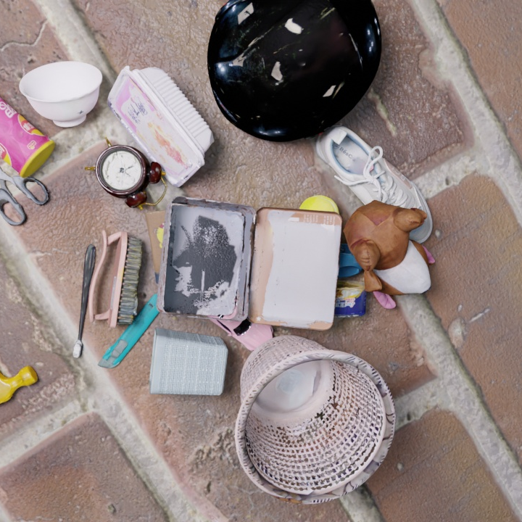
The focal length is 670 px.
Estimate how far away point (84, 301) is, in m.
1.03
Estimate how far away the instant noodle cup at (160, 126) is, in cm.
98.4
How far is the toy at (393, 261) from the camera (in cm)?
100.4
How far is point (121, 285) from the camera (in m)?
0.99
